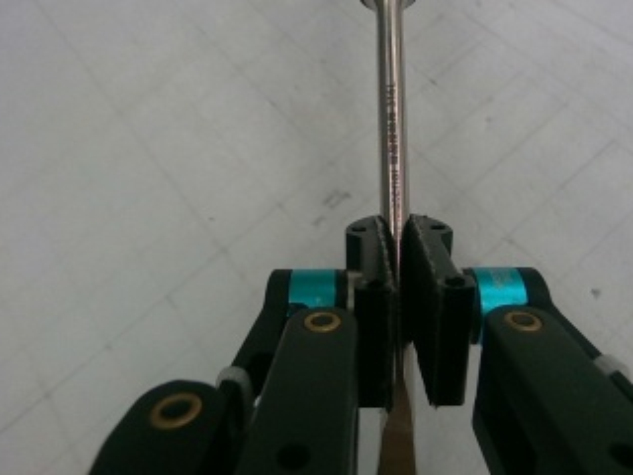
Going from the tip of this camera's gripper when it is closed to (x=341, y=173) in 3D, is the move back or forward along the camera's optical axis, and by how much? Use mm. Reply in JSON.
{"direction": "forward", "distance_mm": 33}

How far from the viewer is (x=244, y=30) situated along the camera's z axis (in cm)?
17.6

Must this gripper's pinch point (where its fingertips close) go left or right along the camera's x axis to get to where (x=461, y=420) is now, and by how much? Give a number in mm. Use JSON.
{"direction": "right", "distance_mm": 20}

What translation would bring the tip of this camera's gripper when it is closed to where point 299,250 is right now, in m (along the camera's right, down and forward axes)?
(-0.023, -0.004, 0.027)

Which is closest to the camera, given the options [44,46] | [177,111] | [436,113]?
[436,113]

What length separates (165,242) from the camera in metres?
0.15

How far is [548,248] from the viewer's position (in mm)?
121

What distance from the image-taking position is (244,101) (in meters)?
0.16

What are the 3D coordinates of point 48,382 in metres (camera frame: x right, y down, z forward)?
(-0.086, 0.047, 0.144)

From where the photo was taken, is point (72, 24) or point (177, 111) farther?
point (72, 24)

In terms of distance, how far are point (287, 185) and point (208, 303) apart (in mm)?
47

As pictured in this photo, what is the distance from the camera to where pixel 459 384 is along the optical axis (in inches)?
3.17

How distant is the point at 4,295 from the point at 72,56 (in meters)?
0.10

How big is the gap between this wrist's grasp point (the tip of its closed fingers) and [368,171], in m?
0.04

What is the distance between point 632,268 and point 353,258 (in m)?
0.08

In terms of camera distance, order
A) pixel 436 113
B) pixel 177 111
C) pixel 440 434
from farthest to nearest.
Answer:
pixel 177 111, pixel 436 113, pixel 440 434

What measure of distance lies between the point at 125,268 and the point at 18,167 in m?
0.07

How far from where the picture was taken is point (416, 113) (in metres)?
0.15

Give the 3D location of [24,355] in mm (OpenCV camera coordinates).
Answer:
(-96, 39, 149)

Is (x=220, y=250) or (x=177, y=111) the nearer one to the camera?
(x=220, y=250)

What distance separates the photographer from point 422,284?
0.290 ft

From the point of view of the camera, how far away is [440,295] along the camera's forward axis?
0.08 meters

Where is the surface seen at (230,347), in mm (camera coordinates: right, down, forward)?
(-26, 33, 133)

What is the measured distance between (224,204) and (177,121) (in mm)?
43

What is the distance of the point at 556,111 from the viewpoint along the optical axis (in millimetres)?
134

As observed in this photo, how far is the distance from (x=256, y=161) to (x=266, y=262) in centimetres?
3.8
